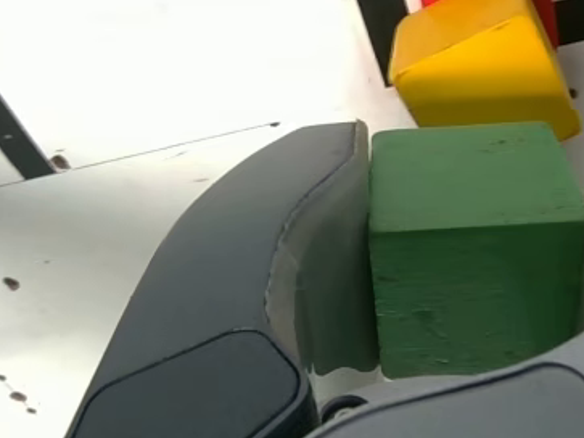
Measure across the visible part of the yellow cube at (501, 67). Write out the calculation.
Actual size ≈ 4.1 cm
Edge pixels: (409, 110), (553, 44)
Size in the image = √((553 − 409)² + (110 − 44)²) = 158 px
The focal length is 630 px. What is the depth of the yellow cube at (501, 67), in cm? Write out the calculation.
Distance from the camera = focal length × actual size / size in the image = 630 × 4.1 / 158 = 16.3 cm
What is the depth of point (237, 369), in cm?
7.1
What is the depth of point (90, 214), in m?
0.319
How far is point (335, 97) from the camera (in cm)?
26.5
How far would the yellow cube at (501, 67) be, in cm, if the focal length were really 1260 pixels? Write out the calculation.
Distance from the camera = focal length × actual size / size in the image = 1260 × 4.1 / 158 = 32.7 cm
